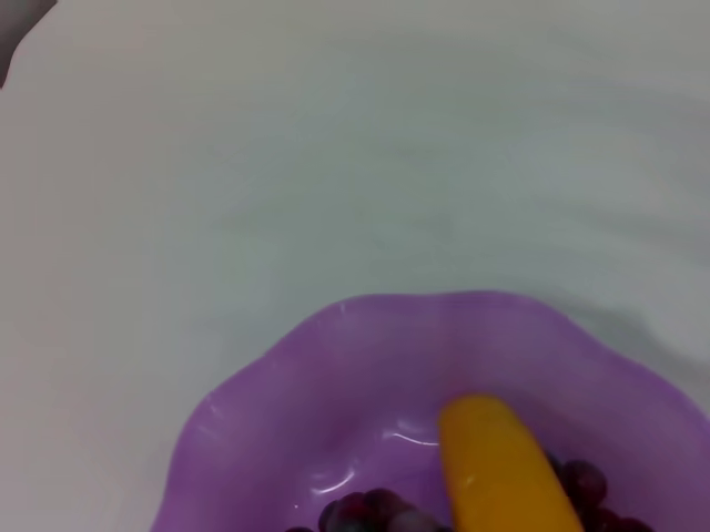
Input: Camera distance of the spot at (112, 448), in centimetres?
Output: About 34.0 centimetres
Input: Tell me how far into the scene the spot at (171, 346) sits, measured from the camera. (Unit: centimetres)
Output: About 36.2 centimetres
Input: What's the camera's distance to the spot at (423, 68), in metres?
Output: About 0.421 metres
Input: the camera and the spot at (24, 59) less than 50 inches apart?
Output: Yes
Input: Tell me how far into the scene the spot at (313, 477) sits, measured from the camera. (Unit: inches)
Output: About 11.9 inches
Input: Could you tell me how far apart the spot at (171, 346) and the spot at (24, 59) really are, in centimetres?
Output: About 29.8 centimetres
